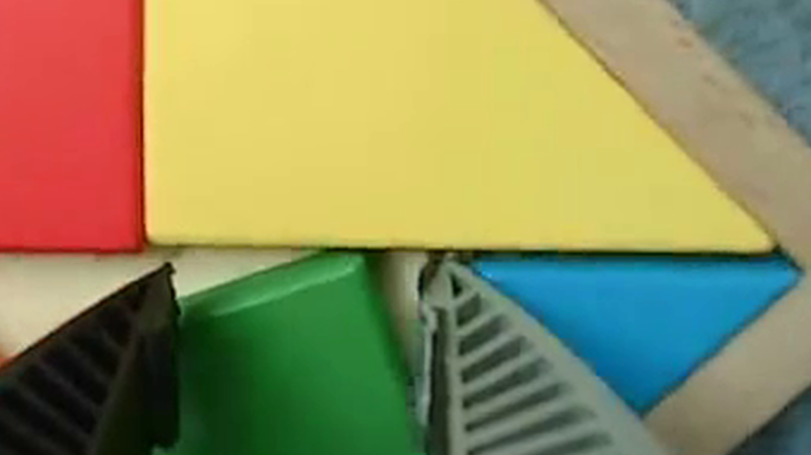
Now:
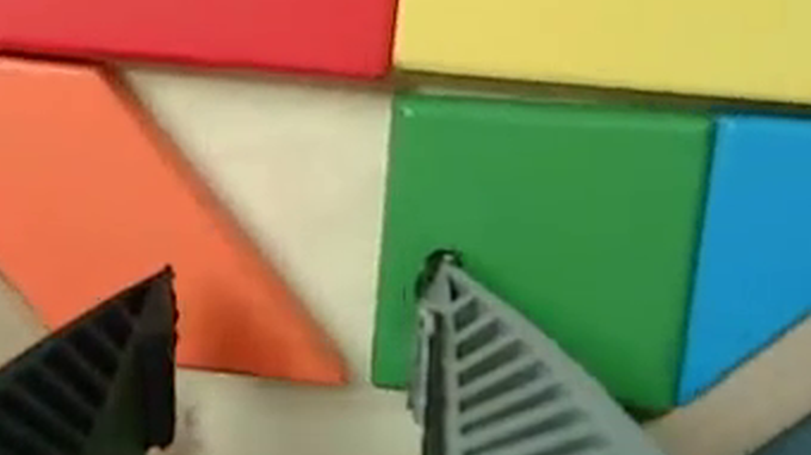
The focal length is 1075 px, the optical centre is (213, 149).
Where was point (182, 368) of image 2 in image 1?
out of view
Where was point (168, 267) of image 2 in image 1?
out of view
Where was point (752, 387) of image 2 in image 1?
out of view
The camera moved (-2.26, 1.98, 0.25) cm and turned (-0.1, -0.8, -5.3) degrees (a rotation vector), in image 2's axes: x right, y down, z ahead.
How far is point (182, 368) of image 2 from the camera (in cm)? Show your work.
In image 1: out of view, so can't triangulate
Depth ≈ 13.5 cm
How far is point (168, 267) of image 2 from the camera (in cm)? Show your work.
In image 1: out of view, so can't triangulate
Depth ≈ 12.6 cm
